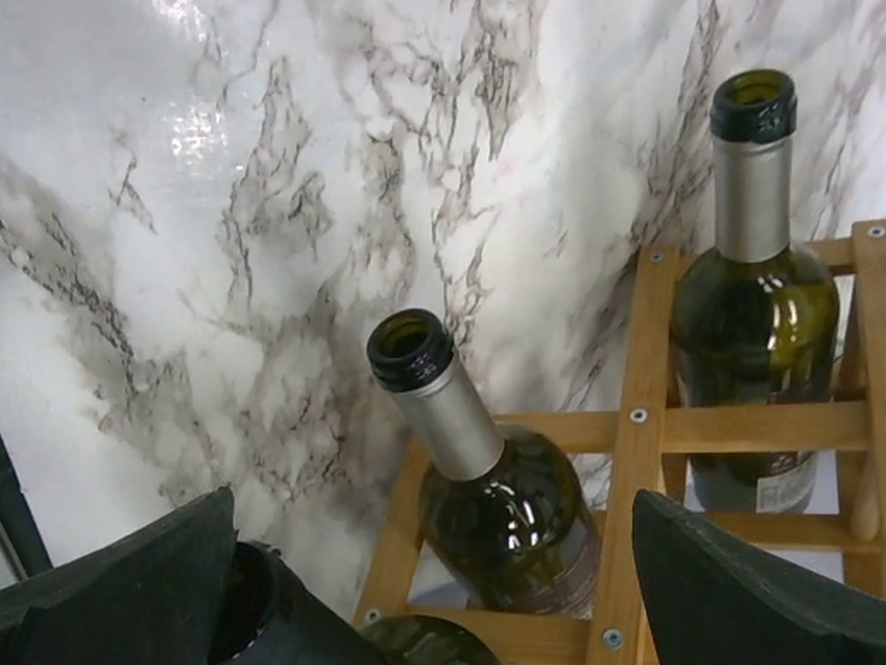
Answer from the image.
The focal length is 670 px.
**Question:** Would shoving the wine rack at (878, 427) leftward bring it closer to the middle of the picture?
**Answer:** Yes.

**Question:** Which direction, left or right, would a camera pan that heads toward the wine rack at (878, 427)?
**Answer:** Right.

**Question:** If the wine bottle at (756, 299) got shoved toward the dark labelled bottle at (506, 515), would it move to the right from the camera's view?
**Answer:** No.

**Question:** Would pushing the wine bottle at (756, 299) to the right, as seen from the camera, move it toward the dark labelled bottle at (506, 515)?
**Answer:** No.

**Question:** If the image is revealed gradually from the bottom up, which of the wine bottle at (756, 299) or the dark labelled bottle at (506, 515) appears last?
**Answer:** The wine bottle.

